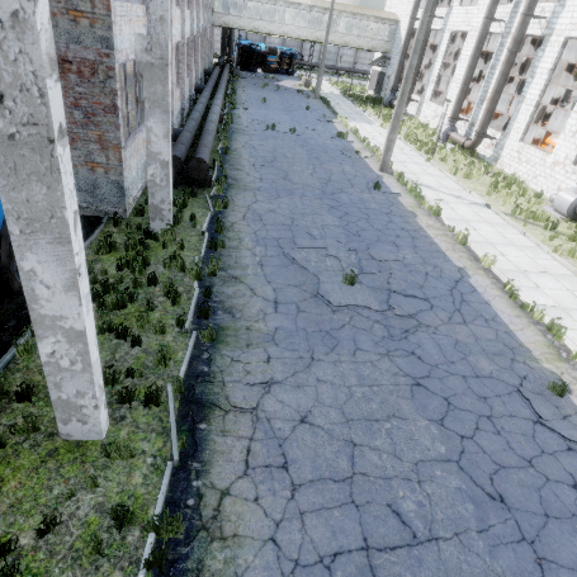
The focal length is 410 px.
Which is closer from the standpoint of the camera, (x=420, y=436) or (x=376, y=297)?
(x=420, y=436)

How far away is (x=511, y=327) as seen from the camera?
10276mm

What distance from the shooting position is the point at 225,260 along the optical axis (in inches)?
431

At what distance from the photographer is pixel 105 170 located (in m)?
11.4

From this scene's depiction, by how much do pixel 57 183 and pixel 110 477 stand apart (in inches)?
157

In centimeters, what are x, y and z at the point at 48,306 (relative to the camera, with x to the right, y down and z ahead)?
(-277, 20, 462)

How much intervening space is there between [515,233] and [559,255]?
6.25ft

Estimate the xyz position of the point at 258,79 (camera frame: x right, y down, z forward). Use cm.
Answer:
(-348, -2354, 4585)

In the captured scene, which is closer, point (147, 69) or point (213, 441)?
point (213, 441)

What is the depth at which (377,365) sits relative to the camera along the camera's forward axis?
27.2 ft

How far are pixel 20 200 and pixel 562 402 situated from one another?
31.7ft

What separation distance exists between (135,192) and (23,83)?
397 inches

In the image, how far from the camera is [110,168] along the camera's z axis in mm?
11332

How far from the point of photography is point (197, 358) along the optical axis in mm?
7708

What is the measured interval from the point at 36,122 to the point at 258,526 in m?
5.25

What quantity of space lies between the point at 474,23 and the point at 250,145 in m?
20.2

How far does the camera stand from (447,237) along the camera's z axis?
1464 cm

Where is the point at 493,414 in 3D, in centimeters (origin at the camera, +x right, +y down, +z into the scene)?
(384, 235, 767)

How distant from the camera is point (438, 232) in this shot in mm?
14917

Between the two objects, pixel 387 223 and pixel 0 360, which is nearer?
pixel 0 360

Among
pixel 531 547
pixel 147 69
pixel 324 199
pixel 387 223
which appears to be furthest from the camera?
pixel 324 199

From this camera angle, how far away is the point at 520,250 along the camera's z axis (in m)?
14.6

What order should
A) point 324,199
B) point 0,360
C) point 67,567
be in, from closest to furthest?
1. point 67,567
2. point 0,360
3. point 324,199
